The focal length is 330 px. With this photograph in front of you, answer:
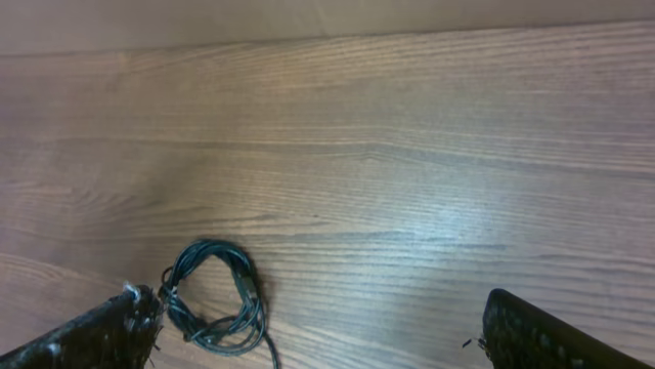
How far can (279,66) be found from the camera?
1.563 feet

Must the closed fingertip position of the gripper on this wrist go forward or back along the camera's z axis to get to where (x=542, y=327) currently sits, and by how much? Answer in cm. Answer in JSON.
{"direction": "back", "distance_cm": 2.3}

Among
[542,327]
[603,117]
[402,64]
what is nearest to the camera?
[542,327]

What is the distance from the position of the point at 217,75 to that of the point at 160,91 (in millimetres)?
108

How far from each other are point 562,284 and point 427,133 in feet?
0.662

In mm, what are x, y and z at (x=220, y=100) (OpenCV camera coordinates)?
(-155, -122, 493)

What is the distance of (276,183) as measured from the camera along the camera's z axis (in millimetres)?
431

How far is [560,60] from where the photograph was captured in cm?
36.4

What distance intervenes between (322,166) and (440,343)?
23.4 cm

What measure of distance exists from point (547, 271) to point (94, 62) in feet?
2.513

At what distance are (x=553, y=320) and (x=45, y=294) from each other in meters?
0.657

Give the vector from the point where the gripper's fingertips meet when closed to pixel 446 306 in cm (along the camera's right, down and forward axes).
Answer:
(12.5, 9.2, 24.3)

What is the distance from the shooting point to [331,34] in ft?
1.497

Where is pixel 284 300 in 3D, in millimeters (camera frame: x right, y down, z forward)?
(-48, 139, 390)

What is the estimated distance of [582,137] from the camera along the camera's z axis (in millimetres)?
339

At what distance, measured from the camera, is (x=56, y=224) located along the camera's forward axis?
531mm

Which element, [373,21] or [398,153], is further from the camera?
[373,21]

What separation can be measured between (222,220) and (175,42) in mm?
315

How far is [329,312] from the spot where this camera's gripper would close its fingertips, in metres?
0.298

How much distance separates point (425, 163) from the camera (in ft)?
1.248

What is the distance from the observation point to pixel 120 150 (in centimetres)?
53.0

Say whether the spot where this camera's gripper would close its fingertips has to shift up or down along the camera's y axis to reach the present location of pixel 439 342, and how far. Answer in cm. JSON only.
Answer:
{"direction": "down", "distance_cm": 12.6}

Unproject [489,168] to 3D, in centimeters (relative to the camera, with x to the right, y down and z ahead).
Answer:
(17.9, -1.5, 35.8)

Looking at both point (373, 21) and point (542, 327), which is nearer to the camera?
point (542, 327)

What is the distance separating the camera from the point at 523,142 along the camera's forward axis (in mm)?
354

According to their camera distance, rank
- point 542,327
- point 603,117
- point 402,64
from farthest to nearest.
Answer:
point 402,64
point 603,117
point 542,327

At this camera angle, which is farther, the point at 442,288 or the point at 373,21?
the point at 373,21
